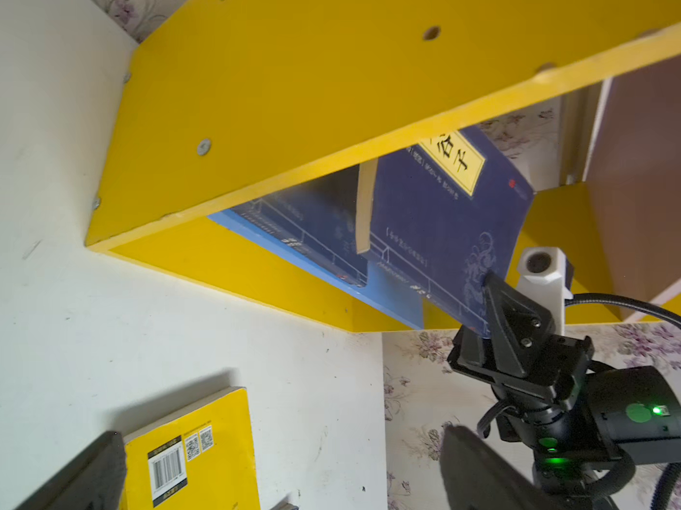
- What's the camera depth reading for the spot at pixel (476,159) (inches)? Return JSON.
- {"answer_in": 10.5}
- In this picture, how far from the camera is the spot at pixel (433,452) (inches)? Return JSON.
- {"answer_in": 31.3}
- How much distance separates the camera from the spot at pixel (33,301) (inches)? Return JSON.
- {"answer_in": 7.8}
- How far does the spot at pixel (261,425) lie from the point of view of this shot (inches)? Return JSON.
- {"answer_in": 15.6}
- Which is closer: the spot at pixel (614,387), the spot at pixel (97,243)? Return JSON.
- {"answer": "spot at pixel (97,243)"}
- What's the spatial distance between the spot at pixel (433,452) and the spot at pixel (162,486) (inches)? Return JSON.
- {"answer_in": 27.5}
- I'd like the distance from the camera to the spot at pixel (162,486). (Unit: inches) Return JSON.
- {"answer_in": 9.6}
